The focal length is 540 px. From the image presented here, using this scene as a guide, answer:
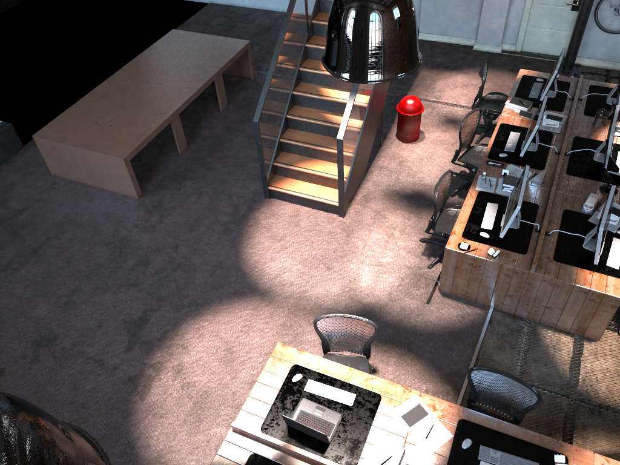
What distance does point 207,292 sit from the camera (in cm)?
647

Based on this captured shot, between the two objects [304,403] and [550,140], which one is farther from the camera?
[550,140]

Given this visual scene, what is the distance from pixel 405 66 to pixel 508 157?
4954 millimetres

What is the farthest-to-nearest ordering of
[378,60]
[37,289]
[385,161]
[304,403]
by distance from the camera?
[385,161], [37,289], [304,403], [378,60]

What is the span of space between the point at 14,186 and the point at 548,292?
7.54 m

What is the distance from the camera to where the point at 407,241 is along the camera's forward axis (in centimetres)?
687

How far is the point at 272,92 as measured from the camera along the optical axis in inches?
273

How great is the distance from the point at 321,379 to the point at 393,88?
627 cm

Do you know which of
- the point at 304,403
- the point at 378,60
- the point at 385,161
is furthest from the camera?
the point at 385,161

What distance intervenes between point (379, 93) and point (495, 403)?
4.44 meters

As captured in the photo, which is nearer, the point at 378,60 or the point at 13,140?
the point at 378,60

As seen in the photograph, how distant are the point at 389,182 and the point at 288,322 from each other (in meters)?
2.75

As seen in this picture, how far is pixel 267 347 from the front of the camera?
5869mm

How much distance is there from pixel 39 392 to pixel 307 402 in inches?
120

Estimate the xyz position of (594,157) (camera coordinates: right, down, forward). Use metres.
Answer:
(3.49, -0.93, 6.60)

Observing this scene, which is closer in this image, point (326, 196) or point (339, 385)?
point (339, 385)

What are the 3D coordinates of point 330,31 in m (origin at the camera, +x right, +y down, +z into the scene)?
(0.09, -0.85, 2.29)

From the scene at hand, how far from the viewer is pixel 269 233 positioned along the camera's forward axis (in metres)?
7.12

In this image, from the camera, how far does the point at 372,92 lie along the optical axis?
23.3 feet

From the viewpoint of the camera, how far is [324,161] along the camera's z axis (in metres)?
7.43

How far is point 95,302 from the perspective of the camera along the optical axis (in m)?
6.46

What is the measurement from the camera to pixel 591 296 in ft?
17.4

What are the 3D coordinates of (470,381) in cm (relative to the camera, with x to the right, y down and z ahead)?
(135, 125, 451)
